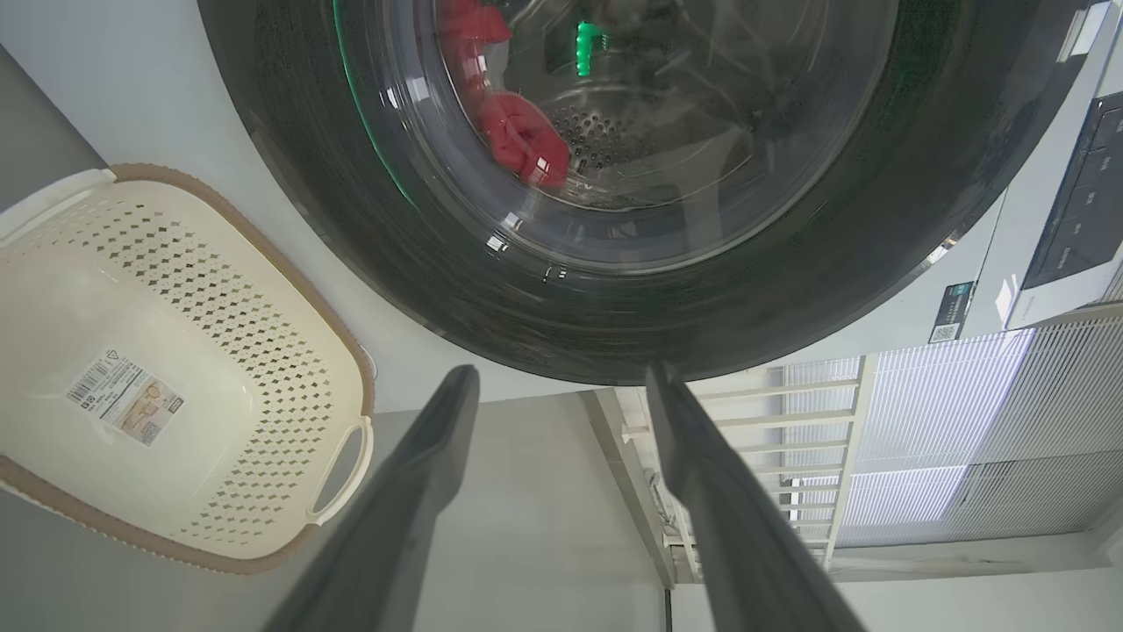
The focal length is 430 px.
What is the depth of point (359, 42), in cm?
26.1
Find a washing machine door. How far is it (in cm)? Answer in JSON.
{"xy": [613, 324], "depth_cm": 35.5}
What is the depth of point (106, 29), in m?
0.29
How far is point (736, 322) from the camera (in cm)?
33.4
